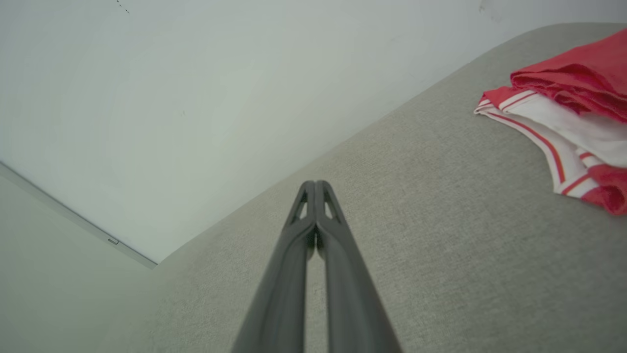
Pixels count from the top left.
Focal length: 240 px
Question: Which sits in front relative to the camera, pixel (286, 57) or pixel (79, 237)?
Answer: Pixel (286, 57)

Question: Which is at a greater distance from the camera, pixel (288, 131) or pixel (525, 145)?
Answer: Pixel (288, 131)

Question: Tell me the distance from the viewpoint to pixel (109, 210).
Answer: Around 881 mm

